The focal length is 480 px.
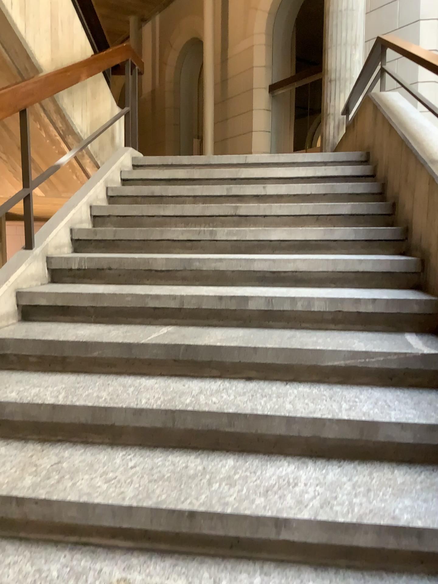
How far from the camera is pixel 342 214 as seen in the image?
10.3 ft

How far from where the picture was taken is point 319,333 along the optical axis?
2.06m

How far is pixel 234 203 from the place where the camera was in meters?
3.41

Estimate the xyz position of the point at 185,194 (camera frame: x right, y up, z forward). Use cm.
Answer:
(-25, 68, 358)

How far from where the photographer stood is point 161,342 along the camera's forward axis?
197 centimetres

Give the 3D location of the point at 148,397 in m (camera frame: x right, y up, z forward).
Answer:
(-0.25, -0.40, 1.73)

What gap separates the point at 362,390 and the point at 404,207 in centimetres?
143

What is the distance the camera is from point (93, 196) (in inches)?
134

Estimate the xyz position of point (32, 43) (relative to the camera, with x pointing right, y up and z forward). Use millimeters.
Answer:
(-1087, 1415, 2830)

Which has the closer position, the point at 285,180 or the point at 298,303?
the point at 298,303

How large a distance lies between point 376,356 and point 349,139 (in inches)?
117

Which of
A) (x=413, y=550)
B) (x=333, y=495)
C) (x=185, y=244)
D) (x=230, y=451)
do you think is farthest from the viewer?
(x=185, y=244)

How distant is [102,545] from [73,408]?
0.47m

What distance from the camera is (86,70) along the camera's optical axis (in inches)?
114

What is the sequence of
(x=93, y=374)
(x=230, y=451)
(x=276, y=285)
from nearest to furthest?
(x=230, y=451)
(x=93, y=374)
(x=276, y=285)

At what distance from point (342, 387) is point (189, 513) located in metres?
0.77

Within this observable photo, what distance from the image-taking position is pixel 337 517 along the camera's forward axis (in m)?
1.25

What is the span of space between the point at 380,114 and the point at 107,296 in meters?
2.34

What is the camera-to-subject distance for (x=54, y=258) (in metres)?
2.71

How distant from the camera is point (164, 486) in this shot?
1.40 meters

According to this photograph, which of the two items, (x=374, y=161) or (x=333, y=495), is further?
(x=374, y=161)

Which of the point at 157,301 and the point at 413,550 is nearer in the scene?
the point at 413,550

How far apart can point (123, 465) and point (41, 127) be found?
8.97 ft
